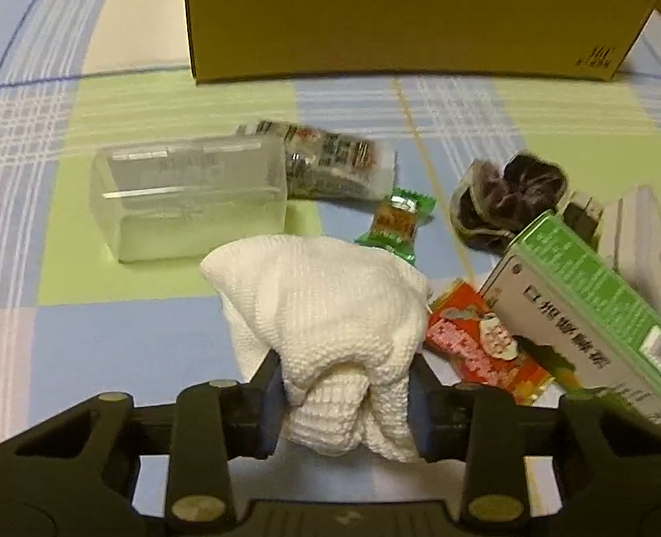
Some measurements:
Input: The point at (540, 272) — depth?
(a) 76 mm (b) 195 mm (c) 122 mm
Output: (b) 195 mm
Input: Depth of the point at (366, 220) from the viewer?
(a) 128 mm (b) 263 mm (c) 62 mm (d) 542 mm
Output: (b) 263 mm
Input: Which object lies further away from the lens, the point at (500, 101) or the point at (82, 398)?
(a) the point at (82, 398) (b) the point at (500, 101)
Output: (b) the point at (500, 101)
Input: Am I right that the point at (314, 386) is closer to the camera than the point at (491, 330), or not?
(a) No (b) Yes
Output: (b) Yes
Input: Find the distance between the point at (217, 331) and the camera.
(a) 134 mm (b) 225 mm (c) 377 mm (d) 80 mm
Output: (b) 225 mm
Input: Kindly provide the distance between the point at (314, 386) and the point at (540, 272).
(a) 60 mm (b) 110 mm
Output: (b) 110 mm
